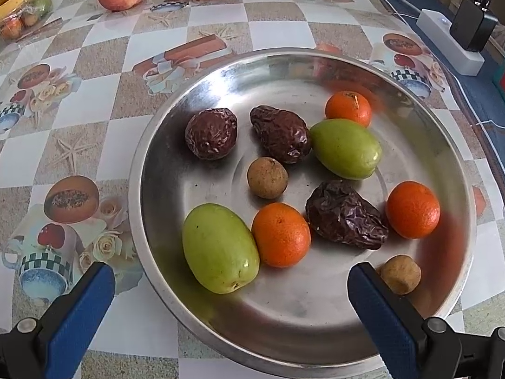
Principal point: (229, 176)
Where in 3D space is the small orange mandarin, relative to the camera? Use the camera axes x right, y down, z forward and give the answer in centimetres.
(2.7, 2.6, 14.6)
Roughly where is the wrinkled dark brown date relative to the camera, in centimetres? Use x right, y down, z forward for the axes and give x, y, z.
(6.6, 1.8, 15.0)
